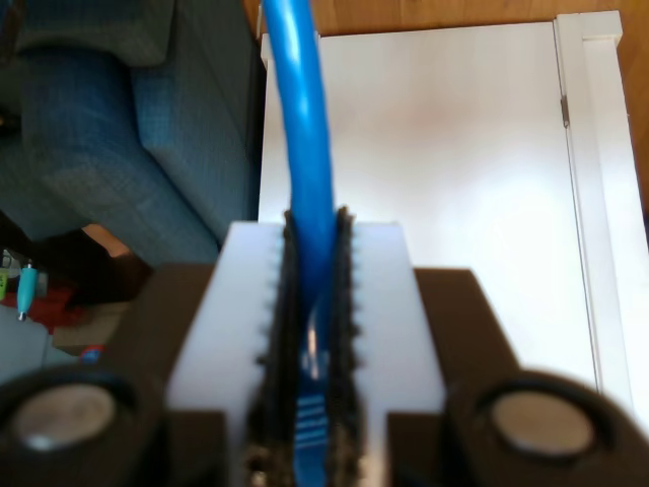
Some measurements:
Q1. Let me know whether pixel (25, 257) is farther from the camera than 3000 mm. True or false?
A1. False.

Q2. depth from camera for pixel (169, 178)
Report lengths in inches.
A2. Approximately 41.1 in.

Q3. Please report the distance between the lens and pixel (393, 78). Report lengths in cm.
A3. Approximately 168.7 cm.

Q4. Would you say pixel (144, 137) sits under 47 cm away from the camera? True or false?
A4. False.

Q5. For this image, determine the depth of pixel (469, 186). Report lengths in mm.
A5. Approximately 1561 mm.

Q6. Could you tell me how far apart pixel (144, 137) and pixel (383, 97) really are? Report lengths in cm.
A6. Approximately 87.7 cm.

